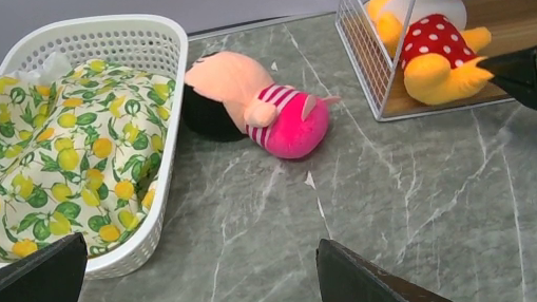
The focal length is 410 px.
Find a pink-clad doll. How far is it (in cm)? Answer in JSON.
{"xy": [287, 120], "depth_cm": 43.9}
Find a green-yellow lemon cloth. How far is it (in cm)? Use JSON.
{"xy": [34, 164], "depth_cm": 41.2}
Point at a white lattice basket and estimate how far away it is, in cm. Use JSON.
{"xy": [149, 42], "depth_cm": 54.7}
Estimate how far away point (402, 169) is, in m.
0.466
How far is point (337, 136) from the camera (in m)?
0.502
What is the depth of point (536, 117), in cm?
47.9
